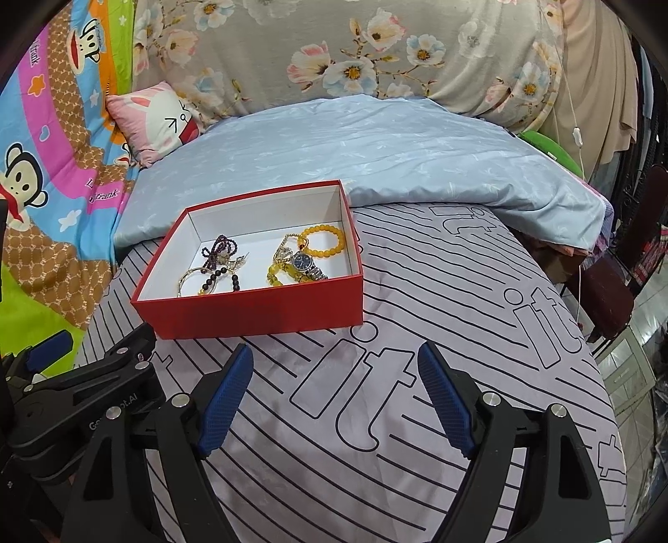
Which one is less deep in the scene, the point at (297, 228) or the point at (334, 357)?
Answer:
The point at (334, 357)
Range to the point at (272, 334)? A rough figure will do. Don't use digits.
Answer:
Twenty-four centimetres
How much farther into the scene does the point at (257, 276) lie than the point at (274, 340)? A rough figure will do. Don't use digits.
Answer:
Six centimetres
